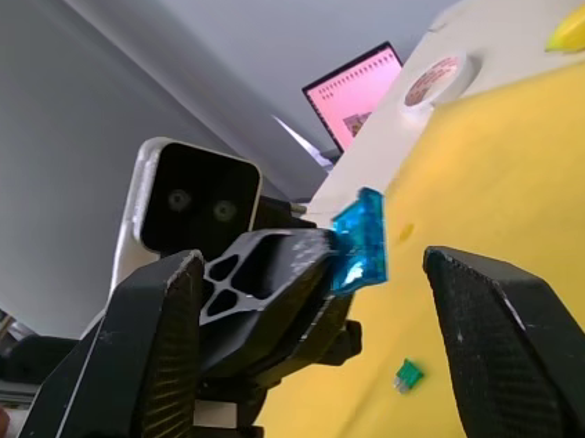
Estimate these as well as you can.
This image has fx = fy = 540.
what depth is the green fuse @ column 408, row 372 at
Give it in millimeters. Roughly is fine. 326 millimeters
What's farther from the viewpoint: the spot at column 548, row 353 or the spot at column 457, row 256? The spot at column 457, row 256
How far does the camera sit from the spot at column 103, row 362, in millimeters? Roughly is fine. 64 millimeters
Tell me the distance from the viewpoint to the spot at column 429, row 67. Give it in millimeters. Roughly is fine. 660 millimeters
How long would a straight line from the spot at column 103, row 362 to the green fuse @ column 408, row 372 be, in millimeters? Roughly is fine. 287 millimeters
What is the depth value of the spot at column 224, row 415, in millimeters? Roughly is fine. 147 millimeters
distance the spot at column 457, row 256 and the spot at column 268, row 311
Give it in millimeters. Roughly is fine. 39 millimeters
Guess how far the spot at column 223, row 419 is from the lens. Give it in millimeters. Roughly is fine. 147 millimeters
